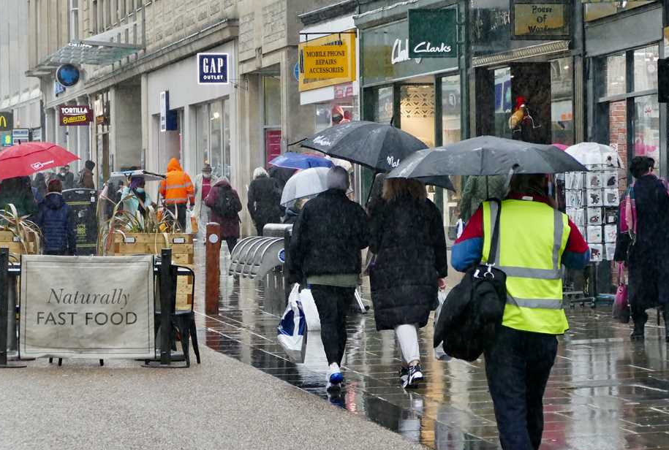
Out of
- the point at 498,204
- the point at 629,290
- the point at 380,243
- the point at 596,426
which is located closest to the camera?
the point at 498,204

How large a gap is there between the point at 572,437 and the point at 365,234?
3.04m

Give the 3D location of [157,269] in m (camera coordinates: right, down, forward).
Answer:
(-1.48, 0.38, 13.89)

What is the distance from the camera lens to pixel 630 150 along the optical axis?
1932cm

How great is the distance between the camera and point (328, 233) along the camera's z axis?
12.3 metres

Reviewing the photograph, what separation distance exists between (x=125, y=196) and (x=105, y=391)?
5930mm

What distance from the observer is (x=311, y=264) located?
40.6 ft

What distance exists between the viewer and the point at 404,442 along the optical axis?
9706 millimetres

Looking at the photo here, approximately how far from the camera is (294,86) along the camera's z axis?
34448 mm

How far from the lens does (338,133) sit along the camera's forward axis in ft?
45.4

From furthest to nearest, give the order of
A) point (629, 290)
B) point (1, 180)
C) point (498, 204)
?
point (1, 180), point (629, 290), point (498, 204)

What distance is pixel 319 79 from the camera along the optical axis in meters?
30.6

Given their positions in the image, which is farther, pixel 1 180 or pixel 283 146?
pixel 283 146

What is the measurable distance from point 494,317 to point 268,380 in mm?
5353

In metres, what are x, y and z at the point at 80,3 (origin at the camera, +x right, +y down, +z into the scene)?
(-10.00, -8.72, 65.04)

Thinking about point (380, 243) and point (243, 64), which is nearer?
point (380, 243)

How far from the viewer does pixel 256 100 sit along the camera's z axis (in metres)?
38.1

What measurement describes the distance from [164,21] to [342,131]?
116ft

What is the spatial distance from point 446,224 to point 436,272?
13736 mm

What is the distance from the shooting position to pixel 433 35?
24.4m

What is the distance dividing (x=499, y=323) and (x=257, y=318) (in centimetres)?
1073

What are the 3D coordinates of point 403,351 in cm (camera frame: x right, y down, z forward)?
(51, 92, 1215)

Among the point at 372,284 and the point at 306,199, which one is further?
the point at 306,199
